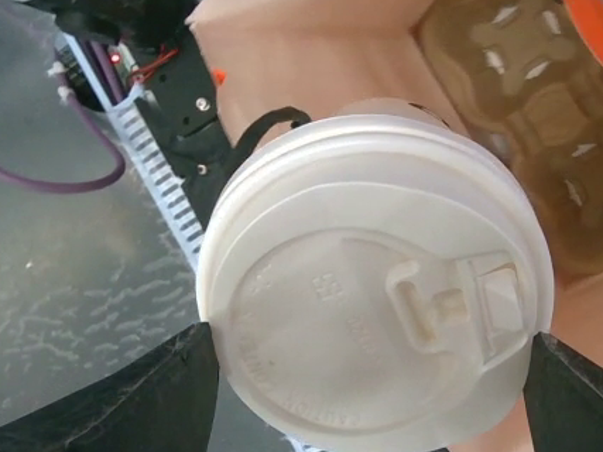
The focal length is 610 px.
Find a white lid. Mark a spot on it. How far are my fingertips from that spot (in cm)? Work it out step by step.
Where the fingertips would meet: at (371, 334), depth ≈ 14.9 cm
White lid: at (376, 274), depth ≈ 13.3 cm
Ahead = object depth − fingertip depth = 13.3 − 14.9 = -1.6 cm
Right of the fingertips ≈ 0.1 cm
Down from the fingertips ≈ -1.5 cm
Distance = √(ahead² + right² + down²) = √((-1.6)² + 0.1² + (-1.5)²) = 2.2 cm
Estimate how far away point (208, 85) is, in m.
0.49
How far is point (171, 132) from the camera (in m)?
0.50
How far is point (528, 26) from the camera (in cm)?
41.5
